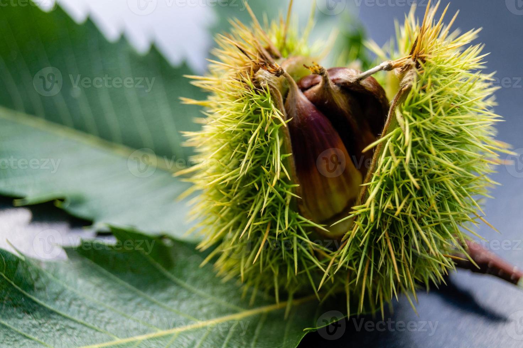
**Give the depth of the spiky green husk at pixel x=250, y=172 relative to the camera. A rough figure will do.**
13 centimetres

